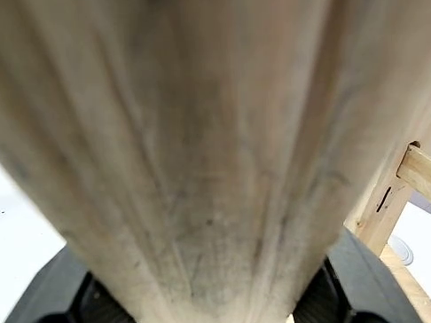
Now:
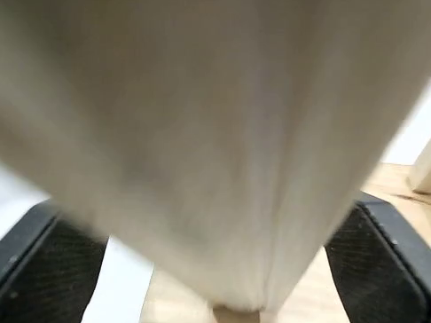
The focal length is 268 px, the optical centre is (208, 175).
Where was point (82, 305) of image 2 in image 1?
on the gripper
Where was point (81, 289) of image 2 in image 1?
on the gripper
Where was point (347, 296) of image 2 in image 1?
on the gripper
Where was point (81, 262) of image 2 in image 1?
on the gripper
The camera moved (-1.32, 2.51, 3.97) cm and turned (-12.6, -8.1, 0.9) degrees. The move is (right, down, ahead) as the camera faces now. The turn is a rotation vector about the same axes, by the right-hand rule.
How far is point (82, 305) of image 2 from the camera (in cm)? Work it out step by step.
Same point in image 1: it moves with the camera, so can't triangulate
Depth ≈ 7.4 cm
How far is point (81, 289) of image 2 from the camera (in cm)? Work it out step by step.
Same point in image 1: it moves with the camera, so can't triangulate
Depth ≈ 7.3 cm
